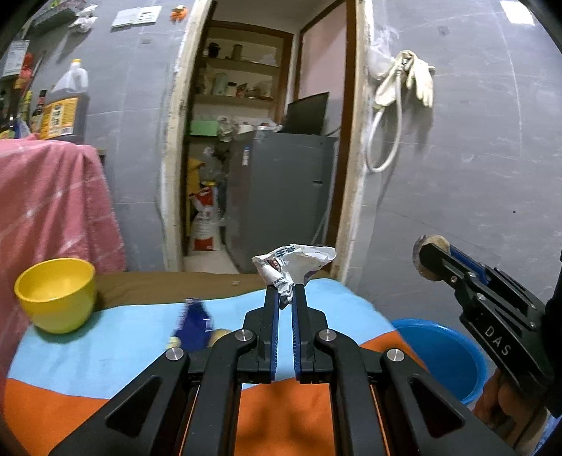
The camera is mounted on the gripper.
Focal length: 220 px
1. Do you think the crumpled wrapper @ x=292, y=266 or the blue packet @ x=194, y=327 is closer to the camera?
the crumpled wrapper
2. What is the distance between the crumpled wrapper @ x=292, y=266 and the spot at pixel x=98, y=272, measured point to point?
approximately 592 mm
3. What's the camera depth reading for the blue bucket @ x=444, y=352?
approximately 342 mm
